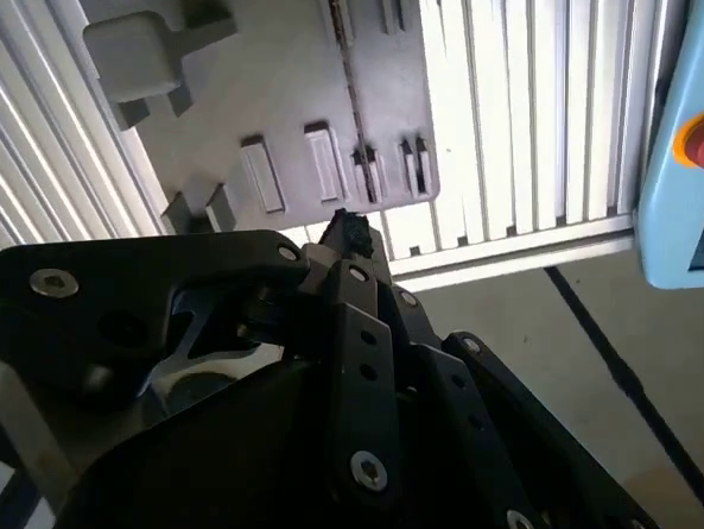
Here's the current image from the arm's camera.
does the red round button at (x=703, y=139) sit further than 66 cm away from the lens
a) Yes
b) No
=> b
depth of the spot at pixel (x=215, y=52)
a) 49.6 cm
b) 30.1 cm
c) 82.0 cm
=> b
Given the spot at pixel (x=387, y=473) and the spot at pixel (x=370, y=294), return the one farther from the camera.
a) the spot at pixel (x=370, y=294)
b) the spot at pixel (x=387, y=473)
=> a
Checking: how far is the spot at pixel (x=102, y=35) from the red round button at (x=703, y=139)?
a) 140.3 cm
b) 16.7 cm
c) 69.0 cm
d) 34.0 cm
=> d
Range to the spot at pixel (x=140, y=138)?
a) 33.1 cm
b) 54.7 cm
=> a
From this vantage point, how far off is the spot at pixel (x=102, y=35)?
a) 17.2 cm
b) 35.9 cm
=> a
